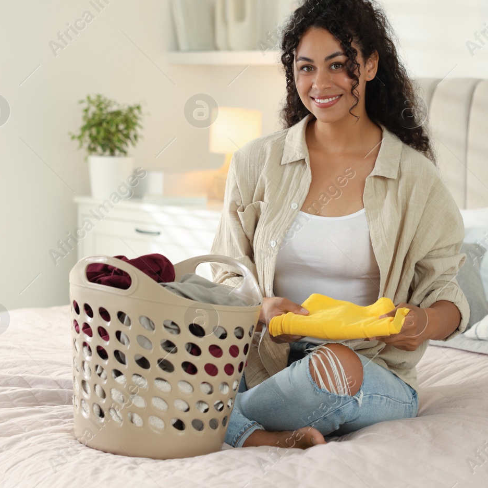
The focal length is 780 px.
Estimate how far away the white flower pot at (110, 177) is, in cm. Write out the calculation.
Opposite edges: (88, 169), (133, 169)
Physical size: about 19.9 cm
Size in pixels = 133 - 88 = 45 px
Distance = focal length * physical size / size in pixels = 780 * 19.9 / 45 = 344.9 cm
